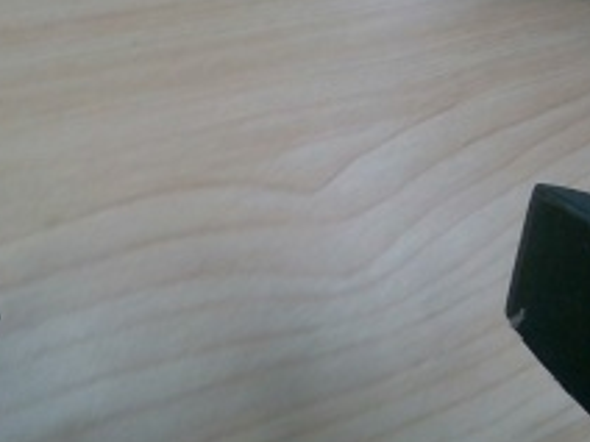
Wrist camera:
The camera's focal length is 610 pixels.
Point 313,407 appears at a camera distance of 13.0 cm.
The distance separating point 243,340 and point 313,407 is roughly 2.0 cm.
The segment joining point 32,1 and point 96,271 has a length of 10.5 cm.
